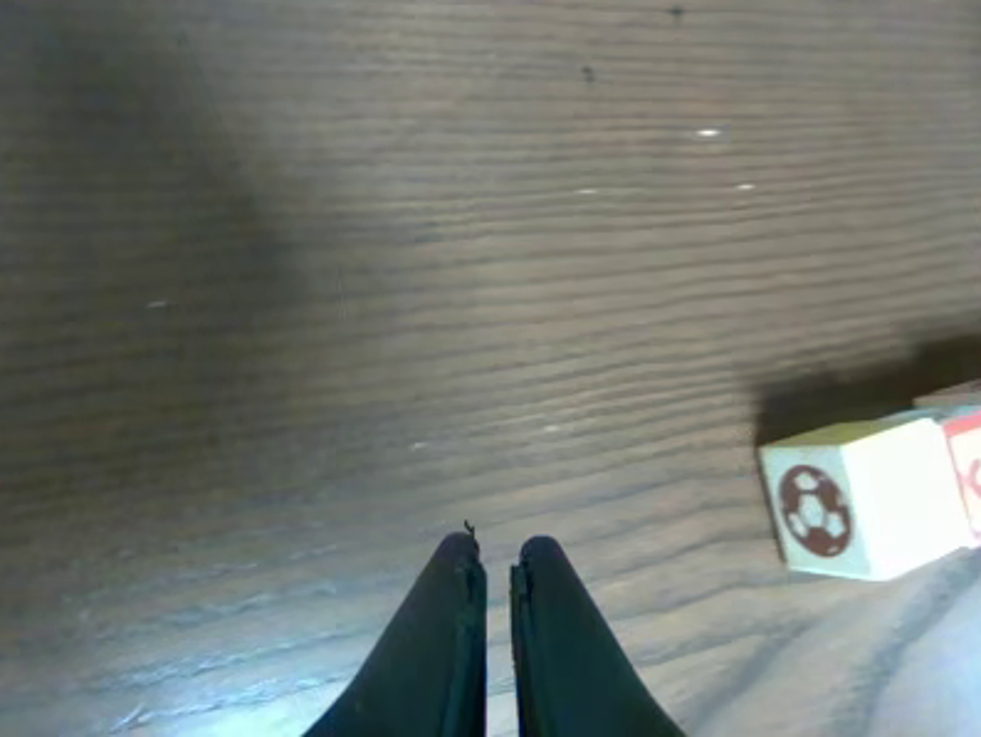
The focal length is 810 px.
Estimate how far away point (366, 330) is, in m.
0.167
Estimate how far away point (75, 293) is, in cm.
14.6
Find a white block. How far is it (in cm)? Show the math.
Pixel: (866, 498)
Opposite edges: (776, 524), (953, 477)
Apparent size = √((953 − 776)² + (524 − 477)²) = 183 px
Physical size ≈ 4.2 cm
Distance = focal length × physical size ÷ apparent size = 810 × 4.2 ÷ 183 = 18.6 cm
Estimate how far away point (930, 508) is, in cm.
18.4
